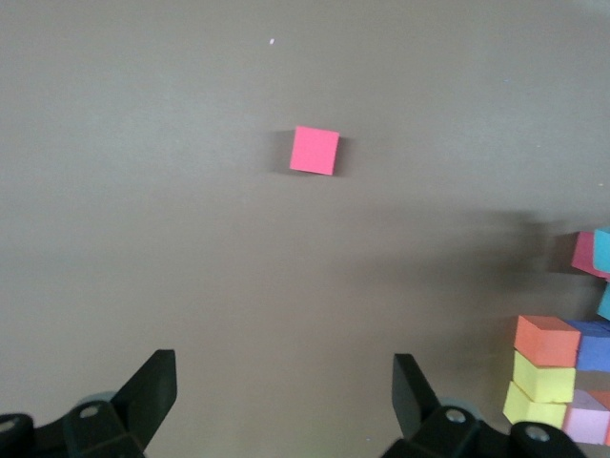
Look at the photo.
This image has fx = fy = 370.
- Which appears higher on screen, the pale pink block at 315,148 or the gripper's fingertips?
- the pale pink block at 315,148
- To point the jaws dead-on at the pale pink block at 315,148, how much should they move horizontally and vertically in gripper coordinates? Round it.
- right 2 cm; up 15 cm
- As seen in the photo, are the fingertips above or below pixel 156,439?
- above
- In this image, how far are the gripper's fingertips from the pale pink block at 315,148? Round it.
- 40 cm
